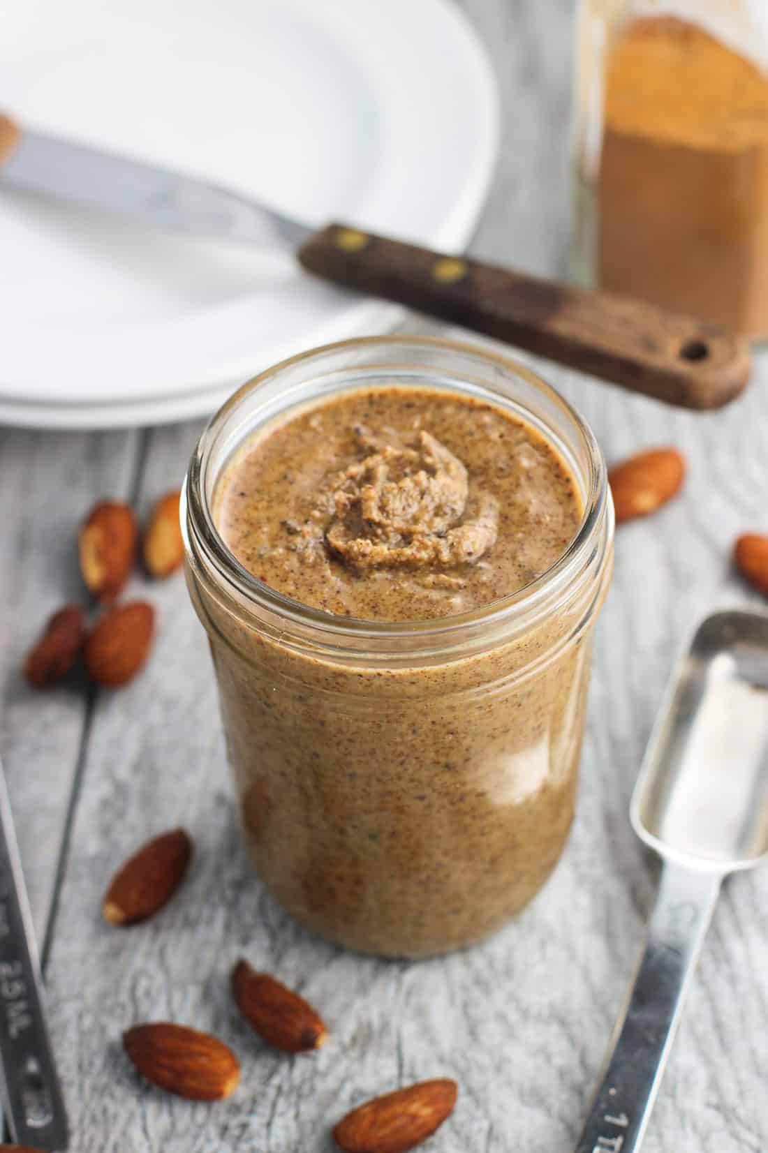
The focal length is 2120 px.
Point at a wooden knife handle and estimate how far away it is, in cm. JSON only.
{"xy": [544, 317], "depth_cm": 49.6}
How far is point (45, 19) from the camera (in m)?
0.61
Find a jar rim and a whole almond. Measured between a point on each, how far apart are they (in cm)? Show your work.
Jar rim: pixel (399, 629), depth ≈ 34.5 cm
Whole almond: pixel (182, 1060), depth ≈ 40.3 cm
Gap across the image ≈ 9.3 cm
Depth gap = 40.3 - 34.5 = 5.8 cm
Total distance = √(gap across the image² + depth gap²) = √(9.3² + 5.8²) = 11.0 cm
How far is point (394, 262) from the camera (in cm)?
51.3
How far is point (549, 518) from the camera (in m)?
0.38
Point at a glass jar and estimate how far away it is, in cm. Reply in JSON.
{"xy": [403, 705], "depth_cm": 36.0}
